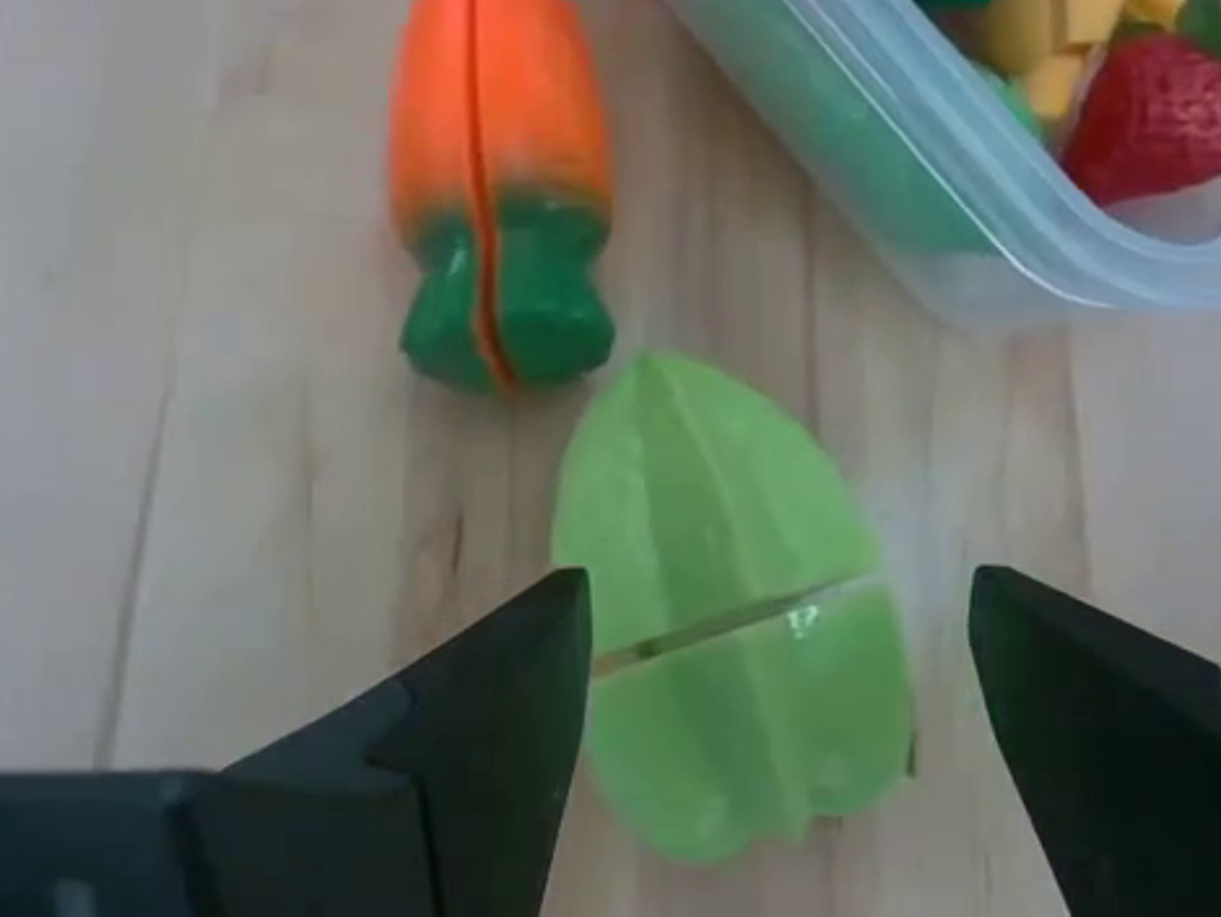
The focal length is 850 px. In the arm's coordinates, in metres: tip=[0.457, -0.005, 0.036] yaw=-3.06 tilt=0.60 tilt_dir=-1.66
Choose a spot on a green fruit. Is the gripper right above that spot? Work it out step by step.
Green fruit: at (746, 739)
Going straight down, the gripper lands at: (767, 604)
Gap right in the image ≈ -0.003 m
Gap up in the image ≈ -0.019 m
Image right, in the arm's axes = (cos(yaw), sin(yaw)) = (cos(-3.06), sin(-3.06)) = (-0.997, -0.082)
Image up, in the arm's axes = (-sin(yaw), cos(yaw)) = (0.082, -0.997)
Move = gap right × image right + gap up × image up = -0.003 × (-0.997, -0.082) + (-0.019) × (0.082, -0.997) = (0.001, 0.019) m
New position = tip + move = (0.457, -0.005) + (0.001, 0.019) = (0.458, 0.014) m
Length of the move = √(0.001² + 0.019²) = 0.019 m
Lined up (within 0.02 m)? 0.019 < 0.02, so yes
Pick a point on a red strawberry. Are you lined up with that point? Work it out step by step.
Red strawberry: at (1162, 133)
Going straight down, the gripper lands at: (767, 604)
Gap right in the image ≈ 0.082 m
Gap up in the image ≈ 0.090 m
Image right, in the arm's axes = (cos(yaw), sin(yaw)) = (cos(-3.06), sin(-3.06)) = (-0.997, -0.082)
Image up, in the arm's axes = (-sin(yaw), cos(yaw)) = (0.082, -0.997)
Move = gap right × image right + gap up × image up = 0.082 × (-0.997, -0.082) + 0.090 × (0.082, -0.997) = (-0.074, -0.096) m
New position = tip + move = (0.457, -0.005) + (-0.074, -0.096) = (0.383, -0.101) m
Length of the move = √((-0.074)² + (-0.096)²) = 0.121 m
Lined up (within 0.02 m)? 0.121 ≥ 0.02, so no
